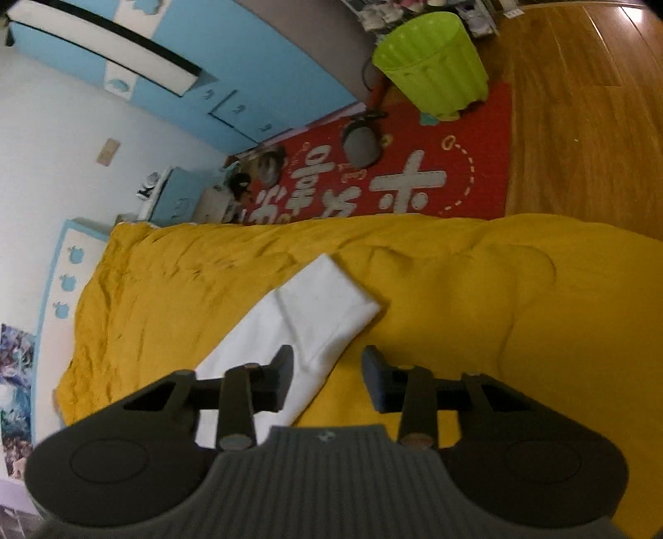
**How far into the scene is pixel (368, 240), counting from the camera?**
24.2 centimeters

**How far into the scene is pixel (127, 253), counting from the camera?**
108.3 centimeters

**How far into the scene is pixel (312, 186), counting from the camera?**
126.5 centimeters

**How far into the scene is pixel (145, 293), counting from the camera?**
66.5 centimeters

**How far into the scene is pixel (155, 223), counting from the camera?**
135.8 centimeters

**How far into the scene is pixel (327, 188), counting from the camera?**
119.3 centimeters

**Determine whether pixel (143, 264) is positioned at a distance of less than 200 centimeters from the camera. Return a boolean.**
True

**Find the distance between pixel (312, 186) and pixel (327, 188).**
10.0 centimeters

